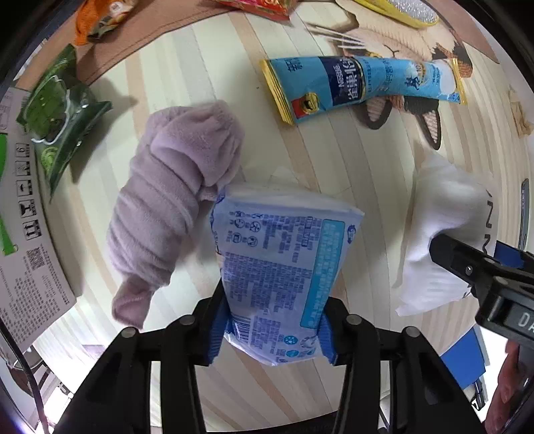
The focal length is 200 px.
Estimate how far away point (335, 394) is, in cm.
15.0
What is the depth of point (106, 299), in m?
0.12
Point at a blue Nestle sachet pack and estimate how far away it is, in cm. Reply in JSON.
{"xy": [360, 87], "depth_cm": 8.4}
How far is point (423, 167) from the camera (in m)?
0.11
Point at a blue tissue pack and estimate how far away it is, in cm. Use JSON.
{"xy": [284, 263], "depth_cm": 8.5}
